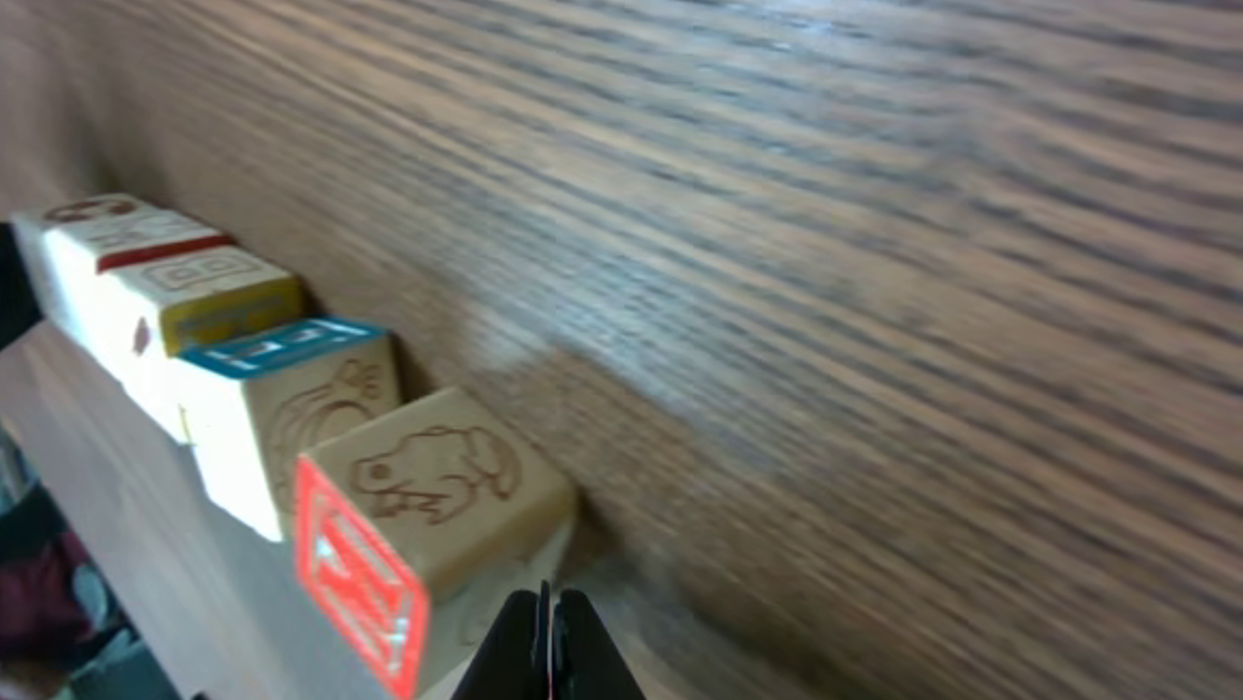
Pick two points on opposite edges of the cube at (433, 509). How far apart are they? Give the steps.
True span ≈ 3.9 cm
Edges: (325, 613), (513, 434)
Span in pixels = √((513 − 325)² + (613 − 434)²) = 260 px
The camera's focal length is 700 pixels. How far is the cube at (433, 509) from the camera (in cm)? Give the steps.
Depth = focal length × true span / span in pixels = 700 × 3.9 / 260 = 10.5 cm
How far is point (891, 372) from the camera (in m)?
0.07
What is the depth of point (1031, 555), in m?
0.07
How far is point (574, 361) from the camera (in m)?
0.10
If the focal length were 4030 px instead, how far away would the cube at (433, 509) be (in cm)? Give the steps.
Depth = focal length × true span / span in pixels = 4030 × 3.9 / 260 = 60.5 cm
